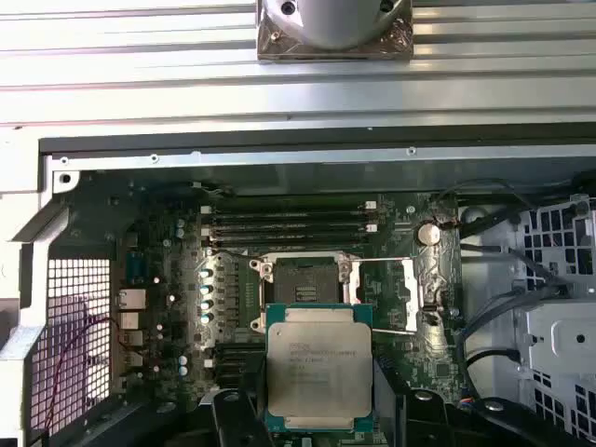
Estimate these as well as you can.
Q: In the actual world, the cpu cover at [389, 295] is how far from the spot at pixel [562, 142]? [centimeters] Digits only.
A: 18.8
Q: Quick check: how far is the green motherboard at [169, 306] from the spot at pixel [488, 331]? [centimeters] Digits only.
A: 30.0
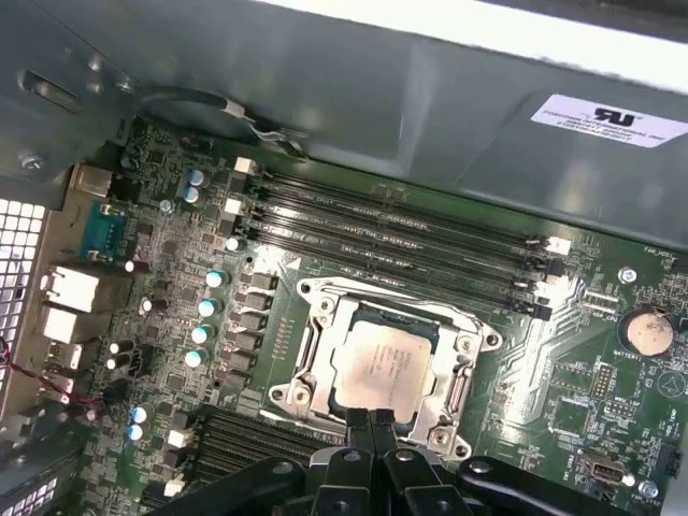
Q: In the actual world, the spot at pixel [19, 41] is how far from the cpu cover at [457, 381]? [centimeters] Digits only.
A: 20.8
Q: Quick check: how far is the spot at pixel [204, 185] from the spot at pixel [399, 282]? [centimeters] Digits only.
A: 10.9
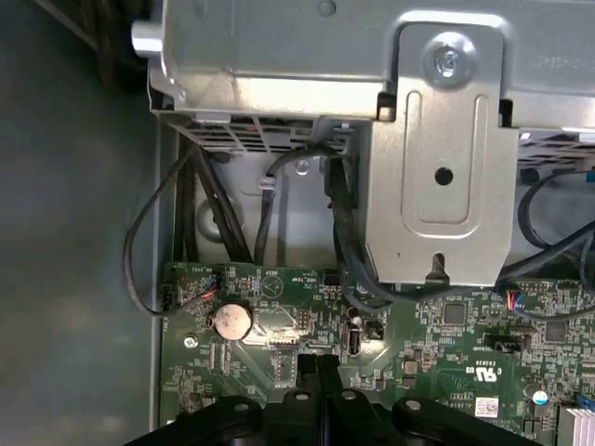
Q: In the actual world, the silver drive cage at [437, 167] is how far from the spot at pixel [197, 217]? [centimeters] Digits only.
A: 14.3
Q: Quick check: how far is the coin battery at [231, 321] from the spot at pixel [437, 163]? [centimeters] Digits only.
A: 13.4
